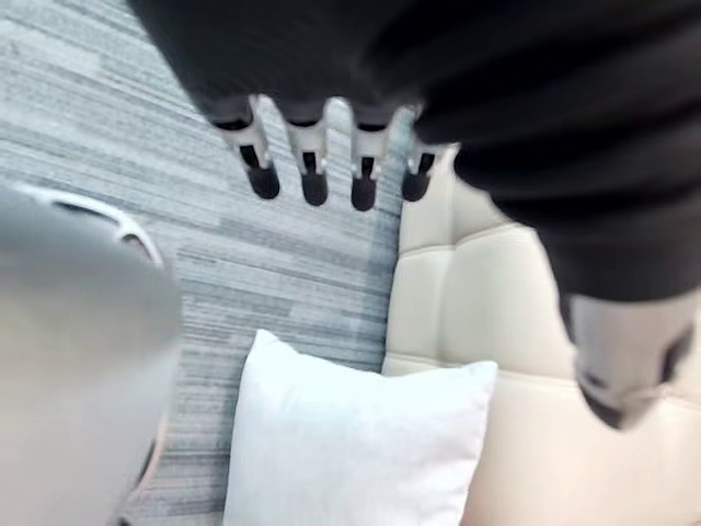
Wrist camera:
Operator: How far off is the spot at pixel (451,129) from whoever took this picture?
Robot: 76 mm
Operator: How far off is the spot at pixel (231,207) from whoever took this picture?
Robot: 570 mm
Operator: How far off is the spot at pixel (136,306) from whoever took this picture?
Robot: 207 mm
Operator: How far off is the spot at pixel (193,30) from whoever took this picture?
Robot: 65 mm
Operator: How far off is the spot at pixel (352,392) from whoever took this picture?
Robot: 411 mm
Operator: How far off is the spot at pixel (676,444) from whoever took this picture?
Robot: 447 mm
